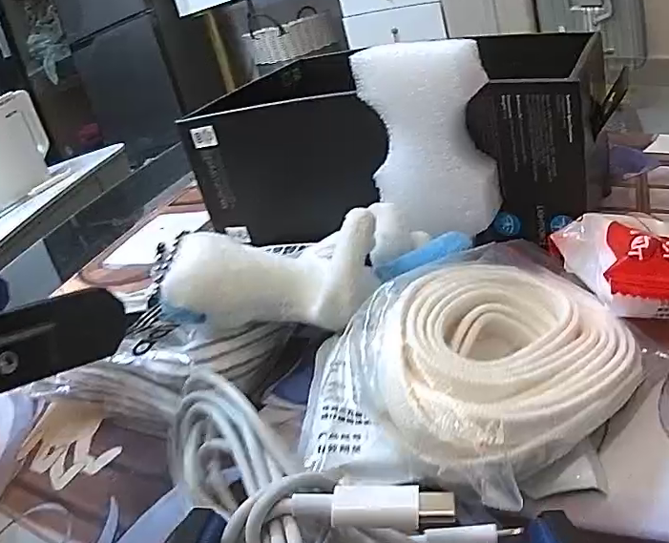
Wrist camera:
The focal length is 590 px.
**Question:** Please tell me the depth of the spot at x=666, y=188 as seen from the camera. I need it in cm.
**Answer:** about 25.4cm

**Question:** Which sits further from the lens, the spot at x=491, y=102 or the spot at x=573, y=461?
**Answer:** the spot at x=491, y=102

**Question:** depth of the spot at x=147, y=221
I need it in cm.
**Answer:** about 37.9cm

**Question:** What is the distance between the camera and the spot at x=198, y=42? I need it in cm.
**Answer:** about 228.3cm

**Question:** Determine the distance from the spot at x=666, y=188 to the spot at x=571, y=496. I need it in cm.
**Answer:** about 19.3cm

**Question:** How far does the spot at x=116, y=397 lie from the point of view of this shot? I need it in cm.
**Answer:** about 19.1cm

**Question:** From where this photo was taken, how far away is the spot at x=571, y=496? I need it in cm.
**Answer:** about 12.5cm

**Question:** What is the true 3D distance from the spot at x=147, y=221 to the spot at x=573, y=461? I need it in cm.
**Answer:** about 32.0cm

